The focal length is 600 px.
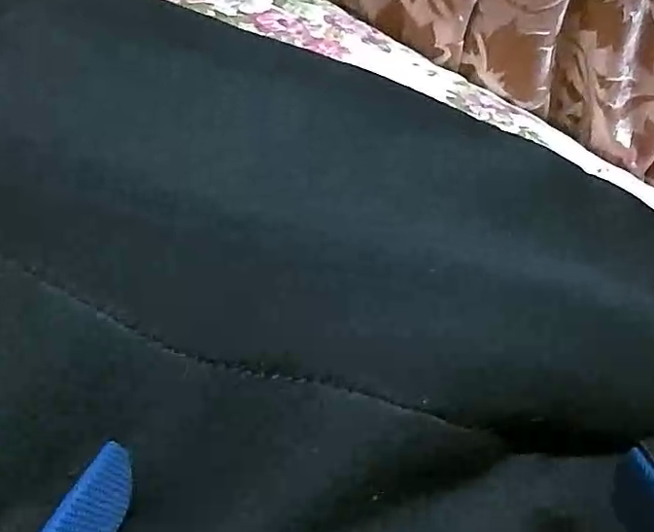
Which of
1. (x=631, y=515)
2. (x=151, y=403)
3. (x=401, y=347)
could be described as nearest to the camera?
(x=631, y=515)

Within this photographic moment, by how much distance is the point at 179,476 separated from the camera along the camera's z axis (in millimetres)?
117

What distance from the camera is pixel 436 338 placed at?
159 mm

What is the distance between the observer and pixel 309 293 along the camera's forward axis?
15.9cm

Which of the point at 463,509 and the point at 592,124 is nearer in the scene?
the point at 463,509

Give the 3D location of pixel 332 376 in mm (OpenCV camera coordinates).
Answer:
(1, 28, 148)

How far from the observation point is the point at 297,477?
125mm

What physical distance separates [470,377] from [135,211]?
102 millimetres

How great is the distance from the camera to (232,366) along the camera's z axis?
14.3cm

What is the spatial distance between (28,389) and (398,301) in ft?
0.323

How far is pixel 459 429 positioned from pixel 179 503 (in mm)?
74

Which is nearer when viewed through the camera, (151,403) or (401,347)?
(151,403)

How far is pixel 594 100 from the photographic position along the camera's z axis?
1.401 feet

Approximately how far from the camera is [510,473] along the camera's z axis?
0.142m

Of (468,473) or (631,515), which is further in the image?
(468,473)

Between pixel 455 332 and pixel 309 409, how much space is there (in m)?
0.048

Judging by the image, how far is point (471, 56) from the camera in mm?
441

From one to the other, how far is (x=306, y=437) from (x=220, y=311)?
3.9 cm

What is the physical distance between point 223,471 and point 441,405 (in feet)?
0.199

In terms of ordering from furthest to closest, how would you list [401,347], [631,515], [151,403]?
[401,347]
[151,403]
[631,515]

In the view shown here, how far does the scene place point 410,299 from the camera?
0.539ft

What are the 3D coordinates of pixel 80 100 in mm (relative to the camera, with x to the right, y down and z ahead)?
(-84, -55, 184)

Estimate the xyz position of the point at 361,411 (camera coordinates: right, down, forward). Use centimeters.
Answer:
(0.8, 3.5, 14.2)
